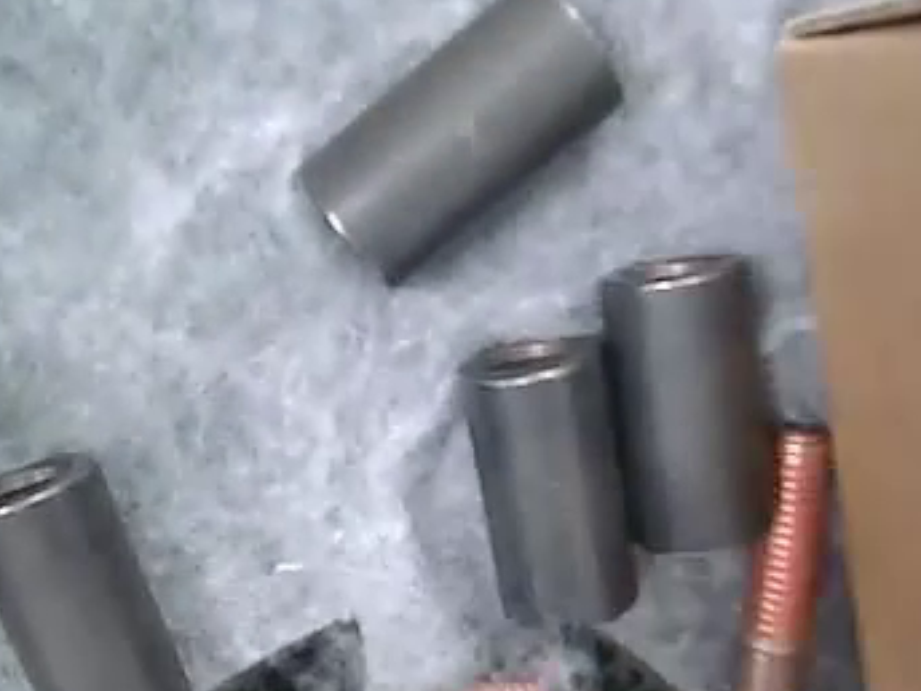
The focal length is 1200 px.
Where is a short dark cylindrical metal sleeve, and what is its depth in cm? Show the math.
Position in the image: (523, 79)
Edge pixels: (337, 234), (587, 28)
Size in pixels = √((587 - 337)² + (234 - 28)²) = 324 px
True size ≈ 3.5 cm
Distance = focal length · true size / size in pixels = 1200 · 3.5 / 324 = 13.0 cm
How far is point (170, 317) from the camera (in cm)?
14.7
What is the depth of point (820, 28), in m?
0.135
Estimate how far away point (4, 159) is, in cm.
14.0
